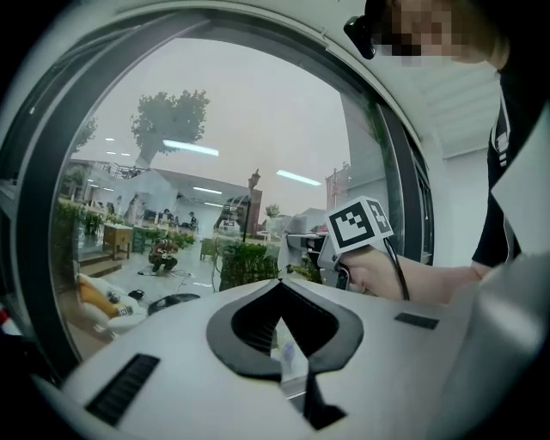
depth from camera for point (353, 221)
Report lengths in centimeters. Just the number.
16
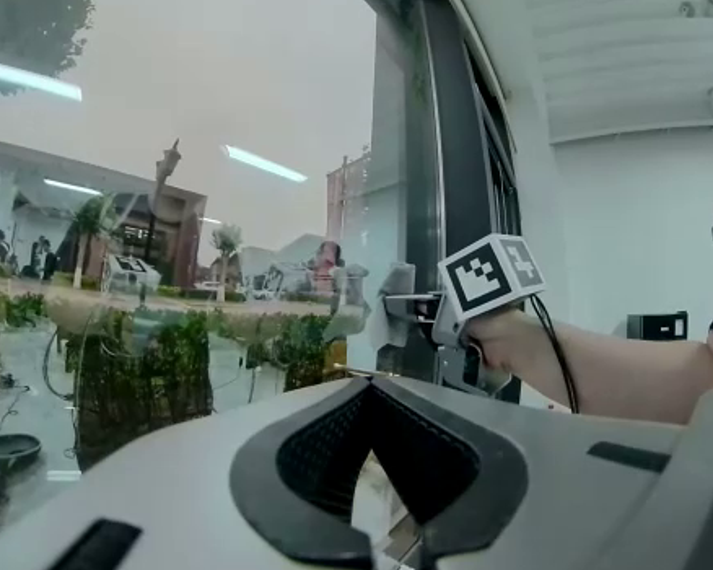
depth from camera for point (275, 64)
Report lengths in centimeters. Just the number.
42
